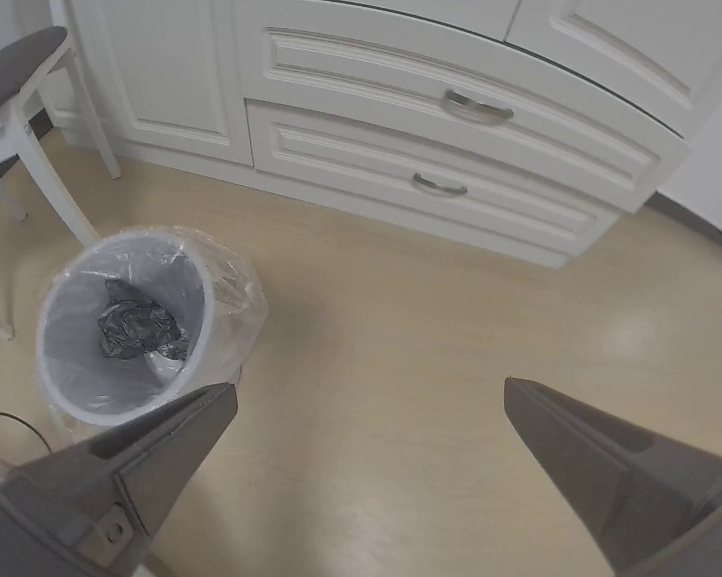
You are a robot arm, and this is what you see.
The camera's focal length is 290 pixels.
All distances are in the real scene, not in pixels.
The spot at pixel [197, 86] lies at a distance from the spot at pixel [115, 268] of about 383 millimetres.
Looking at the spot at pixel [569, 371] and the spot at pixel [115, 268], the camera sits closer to the spot at pixel [115, 268].
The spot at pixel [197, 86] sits 437 millimetres from the camera.
